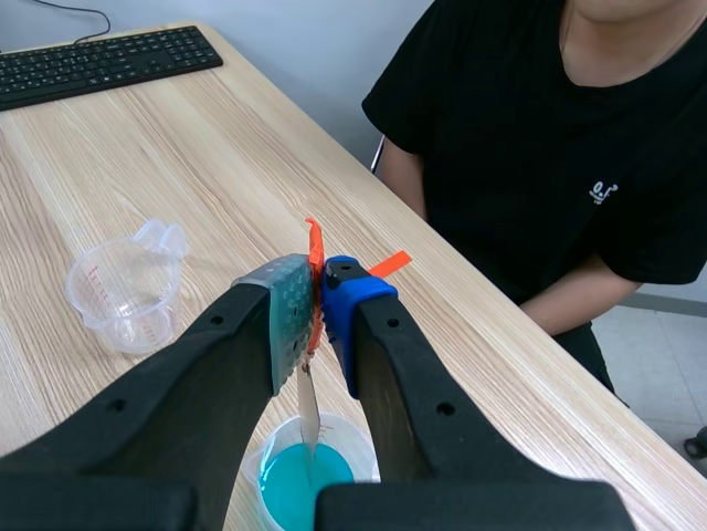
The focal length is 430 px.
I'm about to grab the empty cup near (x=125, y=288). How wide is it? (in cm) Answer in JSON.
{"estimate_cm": 9.5}
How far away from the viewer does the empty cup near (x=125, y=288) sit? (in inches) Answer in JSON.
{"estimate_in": 17.7}
